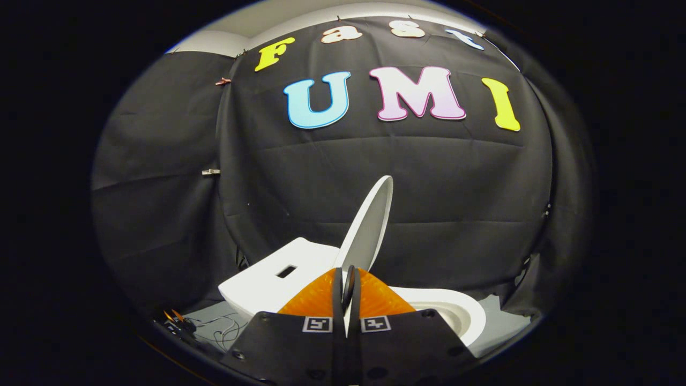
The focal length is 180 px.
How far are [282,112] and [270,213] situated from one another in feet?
2.03

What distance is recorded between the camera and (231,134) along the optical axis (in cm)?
85.4

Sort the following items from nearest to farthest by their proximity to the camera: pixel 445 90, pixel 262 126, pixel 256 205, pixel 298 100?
pixel 445 90 < pixel 298 100 < pixel 262 126 < pixel 256 205

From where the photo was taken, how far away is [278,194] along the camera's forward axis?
85.8 centimetres

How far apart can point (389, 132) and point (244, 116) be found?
86.9cm

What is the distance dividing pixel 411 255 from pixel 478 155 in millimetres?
551

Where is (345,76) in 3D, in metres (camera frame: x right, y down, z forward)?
(-0.007, -0.638, 0.601)

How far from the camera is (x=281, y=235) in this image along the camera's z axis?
36.57 inches

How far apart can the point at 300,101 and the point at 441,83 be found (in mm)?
643

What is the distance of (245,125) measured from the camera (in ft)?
2.71

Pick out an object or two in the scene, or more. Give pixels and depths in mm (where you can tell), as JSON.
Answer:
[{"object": "toilet bowl", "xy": [455, 316]}, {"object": "toilet lid", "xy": [368, 227]}, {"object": "black cloth wall", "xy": [455, 187], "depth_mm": 578}, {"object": "grey floor", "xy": [207, 316]}, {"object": "toilet tank", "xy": [273, 276]}]

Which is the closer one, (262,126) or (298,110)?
(298,110)

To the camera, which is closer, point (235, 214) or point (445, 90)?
point (445, 90)

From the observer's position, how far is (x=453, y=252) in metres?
0.63

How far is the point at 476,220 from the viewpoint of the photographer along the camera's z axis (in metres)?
0.57

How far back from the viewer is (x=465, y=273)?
62.7 cm

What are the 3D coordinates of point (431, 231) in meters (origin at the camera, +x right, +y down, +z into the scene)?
(0.342, 0.145, 0.646)

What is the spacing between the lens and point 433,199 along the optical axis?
618mm
